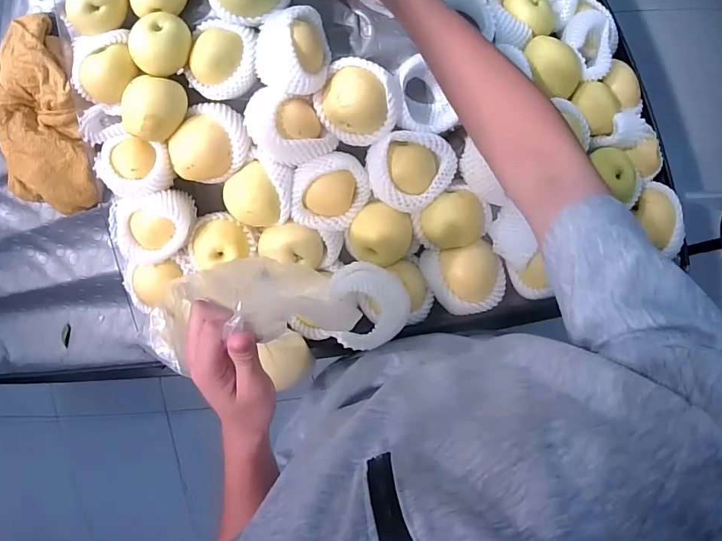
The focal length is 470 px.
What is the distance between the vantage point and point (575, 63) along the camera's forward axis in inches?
21.18

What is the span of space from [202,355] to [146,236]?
0.302 metres

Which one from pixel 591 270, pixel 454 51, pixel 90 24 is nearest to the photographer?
pixel 591 270

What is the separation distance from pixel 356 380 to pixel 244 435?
0.196 m

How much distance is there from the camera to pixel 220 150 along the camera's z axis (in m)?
0.529

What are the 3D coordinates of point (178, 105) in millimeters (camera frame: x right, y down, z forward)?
(-216, -201, 510)

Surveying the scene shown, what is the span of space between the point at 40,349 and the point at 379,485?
743 millimetres

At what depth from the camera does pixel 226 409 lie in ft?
1.125

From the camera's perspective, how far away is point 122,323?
703 millimetres

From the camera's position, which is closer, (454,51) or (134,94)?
(454,51)

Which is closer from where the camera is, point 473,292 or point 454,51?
point 454,51

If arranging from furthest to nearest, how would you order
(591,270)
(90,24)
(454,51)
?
(90,24) → (454,51) → (591,270)

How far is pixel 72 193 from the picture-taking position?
0.560 m

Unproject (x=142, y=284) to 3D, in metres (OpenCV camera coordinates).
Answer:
(-0.293, 0.020, 0.583)

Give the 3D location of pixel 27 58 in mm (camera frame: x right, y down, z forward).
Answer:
(-435, -290, 461)

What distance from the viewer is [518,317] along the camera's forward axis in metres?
0.632

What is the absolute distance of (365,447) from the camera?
1.108ft

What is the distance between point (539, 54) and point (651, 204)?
0.833 ft

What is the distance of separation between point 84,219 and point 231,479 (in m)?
0.487

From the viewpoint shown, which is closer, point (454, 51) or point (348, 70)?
point (454, 51)

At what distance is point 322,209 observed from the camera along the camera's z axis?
0.579 m

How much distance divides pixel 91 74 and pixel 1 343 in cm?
61.4

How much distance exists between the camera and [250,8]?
47.5 cm
